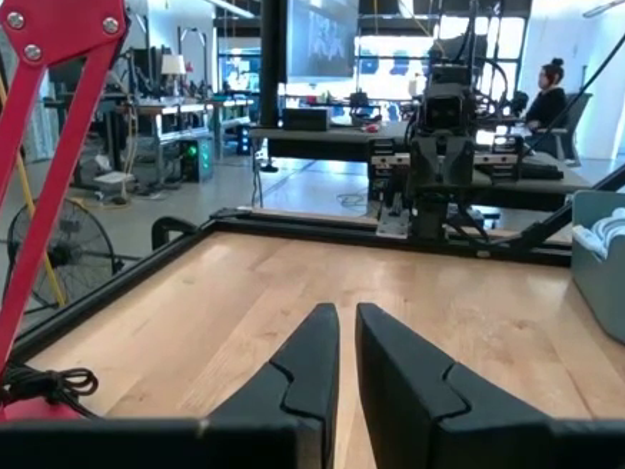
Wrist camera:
From where the picture was taken, the spot at (x=123, y=83) is about 4.909 m away.
A straight line from the spot at (x=339, y=218) to the spot at (x=386, y=250) would be 0.140 m long.
Between the spot at (x=528, y=321) and the spot at (x=220, y=362), the lens is nearest to the spot at (x=220, y=362).
Measured from the camera, the spot at (x=339, y=218) is 0.871 m away.
The distance from the camera to the spot at (x=20, y=273) is 0.243 m.
The distance from the camera to the spot at (x=386, y=250) comes out to 0.766 m.
The camera sees the spot at (x=266, y=133) at a depth of 1.145 m.
